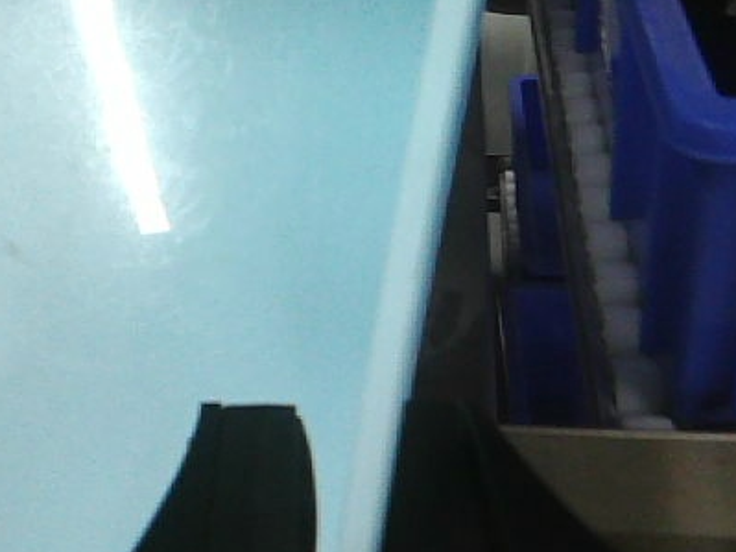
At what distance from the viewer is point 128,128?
20.3 centimetres

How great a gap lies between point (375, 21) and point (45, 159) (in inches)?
3.23

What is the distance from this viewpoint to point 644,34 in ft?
1.133

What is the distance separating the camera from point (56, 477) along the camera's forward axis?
186mm

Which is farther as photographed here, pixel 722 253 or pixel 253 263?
pixel 722 253

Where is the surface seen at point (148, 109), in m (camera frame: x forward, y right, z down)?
(0.203, -0.050, -0.038)

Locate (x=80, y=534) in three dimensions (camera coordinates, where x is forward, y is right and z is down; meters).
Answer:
(0.182, -0.056, 0.050)

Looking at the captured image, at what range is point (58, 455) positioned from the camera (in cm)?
18.7

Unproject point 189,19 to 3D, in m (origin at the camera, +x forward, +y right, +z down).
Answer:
(0.207, -0.041, -0.059)

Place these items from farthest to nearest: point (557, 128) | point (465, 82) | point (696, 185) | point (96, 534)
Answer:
point (557, 128) > point (696, 185) > point (96, 534) > point (465, 82)

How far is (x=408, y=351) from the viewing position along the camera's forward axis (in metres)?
0.124

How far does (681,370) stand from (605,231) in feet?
0.431

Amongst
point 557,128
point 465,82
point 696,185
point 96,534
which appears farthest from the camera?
point 557,128

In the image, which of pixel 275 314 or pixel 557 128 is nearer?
pixel 275 314

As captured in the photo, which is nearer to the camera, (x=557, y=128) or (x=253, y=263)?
(x=253, y=263)

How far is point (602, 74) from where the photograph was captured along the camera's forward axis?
2.049 ft

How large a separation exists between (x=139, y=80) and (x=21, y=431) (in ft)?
0.264

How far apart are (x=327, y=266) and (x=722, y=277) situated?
22.7cm

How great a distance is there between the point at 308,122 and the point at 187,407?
2.66 inches

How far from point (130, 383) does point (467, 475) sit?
0.111 metres

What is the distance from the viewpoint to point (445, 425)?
10.8cm

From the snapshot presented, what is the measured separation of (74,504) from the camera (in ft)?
0.605

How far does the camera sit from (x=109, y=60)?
8.13 inches
